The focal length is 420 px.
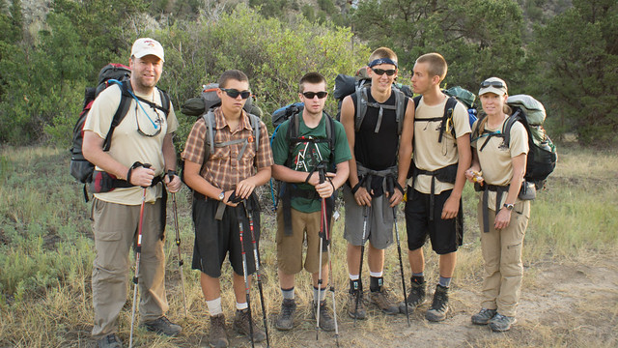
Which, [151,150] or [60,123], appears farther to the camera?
[60,123]

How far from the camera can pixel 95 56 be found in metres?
14.3

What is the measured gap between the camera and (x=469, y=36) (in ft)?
63.7

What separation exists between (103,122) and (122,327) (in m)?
1.86

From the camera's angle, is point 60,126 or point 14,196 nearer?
point 14,196

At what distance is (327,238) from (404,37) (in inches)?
711

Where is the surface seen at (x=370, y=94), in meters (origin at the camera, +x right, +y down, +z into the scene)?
(0.60, -0.78, 4.07)

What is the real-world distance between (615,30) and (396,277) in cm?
1689

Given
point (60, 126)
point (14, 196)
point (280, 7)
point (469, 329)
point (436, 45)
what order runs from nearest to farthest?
point (469, 329) < point (14, 196) < point (60, 126) < point (436, 45) < point (280, 7)

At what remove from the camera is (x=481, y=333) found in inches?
156

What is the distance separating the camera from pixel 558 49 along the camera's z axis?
1741cm

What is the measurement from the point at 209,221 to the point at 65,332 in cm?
167

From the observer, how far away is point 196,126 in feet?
11.2

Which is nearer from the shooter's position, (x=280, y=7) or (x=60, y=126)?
(x=60, y=126)

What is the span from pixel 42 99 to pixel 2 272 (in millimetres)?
9396

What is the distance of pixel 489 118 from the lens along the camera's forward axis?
400 cm

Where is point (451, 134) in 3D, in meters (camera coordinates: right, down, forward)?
(1.36, -0.37, 4.00)

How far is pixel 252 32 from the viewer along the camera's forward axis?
8.46 m

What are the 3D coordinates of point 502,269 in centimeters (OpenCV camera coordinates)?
(185, 91, 400)

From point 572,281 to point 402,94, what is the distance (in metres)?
3.30

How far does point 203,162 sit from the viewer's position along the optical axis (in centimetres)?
351

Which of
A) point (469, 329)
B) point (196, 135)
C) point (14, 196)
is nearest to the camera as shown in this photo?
point (196, 135)

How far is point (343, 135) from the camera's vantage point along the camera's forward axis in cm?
387
